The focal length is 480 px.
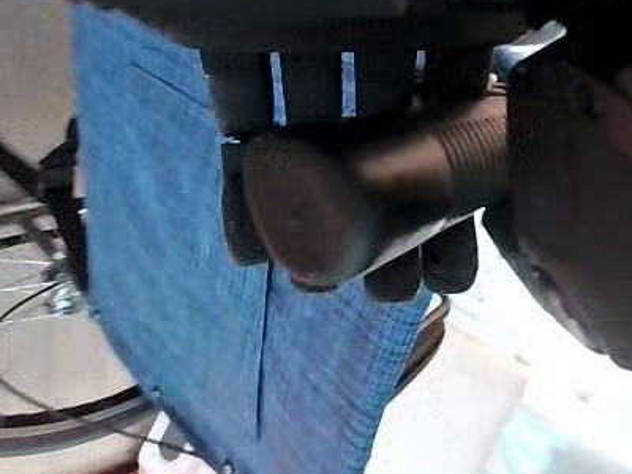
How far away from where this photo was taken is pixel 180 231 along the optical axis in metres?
0.405

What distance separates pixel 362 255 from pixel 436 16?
45 millimetres

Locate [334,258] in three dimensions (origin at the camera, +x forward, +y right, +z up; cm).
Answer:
(9.5, 0.4, -0.4)

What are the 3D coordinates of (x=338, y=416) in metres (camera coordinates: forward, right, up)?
(0.327, 0.016, -0.119)

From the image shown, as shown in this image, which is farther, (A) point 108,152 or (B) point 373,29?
(A) point 108,152

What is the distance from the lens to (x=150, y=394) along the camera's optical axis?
574mm

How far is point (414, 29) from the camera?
70mm

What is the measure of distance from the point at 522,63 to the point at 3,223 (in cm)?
92.3

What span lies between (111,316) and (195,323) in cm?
18.5

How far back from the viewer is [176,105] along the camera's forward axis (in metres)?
0.356

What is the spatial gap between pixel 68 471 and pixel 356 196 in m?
1.396

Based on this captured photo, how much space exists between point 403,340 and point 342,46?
0.224m

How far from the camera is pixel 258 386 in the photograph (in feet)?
1.302

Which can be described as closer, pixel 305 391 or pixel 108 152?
pixel 305 391

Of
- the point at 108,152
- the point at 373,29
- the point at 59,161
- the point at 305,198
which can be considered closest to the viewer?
the point at 373,29

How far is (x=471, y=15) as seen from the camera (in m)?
0.066

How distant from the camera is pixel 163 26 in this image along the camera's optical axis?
0.065 meters

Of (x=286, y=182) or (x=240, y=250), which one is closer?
(x=286, y=182)

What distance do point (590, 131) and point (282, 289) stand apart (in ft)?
0.942

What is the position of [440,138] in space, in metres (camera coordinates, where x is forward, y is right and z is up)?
(0.098, 0.026, 0.021)

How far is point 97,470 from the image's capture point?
1280mm

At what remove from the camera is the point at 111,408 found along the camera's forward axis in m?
0.618

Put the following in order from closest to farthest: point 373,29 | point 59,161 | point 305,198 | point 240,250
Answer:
point 373,29 → point 305,198 → point 240,250 → point 59,161
